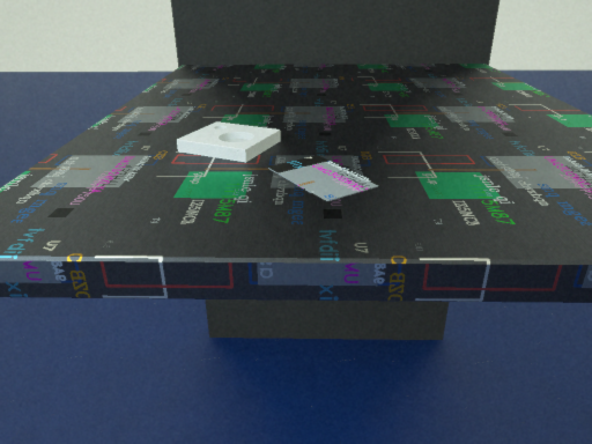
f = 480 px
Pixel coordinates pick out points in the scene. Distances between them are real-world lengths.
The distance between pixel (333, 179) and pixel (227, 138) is 13.7 cm.
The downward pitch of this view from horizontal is 27 degrees.
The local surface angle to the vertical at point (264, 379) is 90 degrees.
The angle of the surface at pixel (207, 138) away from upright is 89 degrees.
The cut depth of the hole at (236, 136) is 0.7 cm.
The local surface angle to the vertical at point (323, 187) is 90 degrees.
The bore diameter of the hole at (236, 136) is 3.4 cm.
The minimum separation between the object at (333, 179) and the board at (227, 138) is 2.5 cm.
